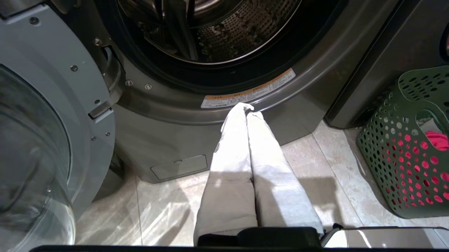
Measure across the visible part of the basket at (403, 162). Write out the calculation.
True size ≈ 43.5 cm
Endpoints: (403, 74), (403, 217)
Size in the image = 217 − 74 = 143 px
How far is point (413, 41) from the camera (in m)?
0.552
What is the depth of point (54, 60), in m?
0.257
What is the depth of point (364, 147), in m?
0.815
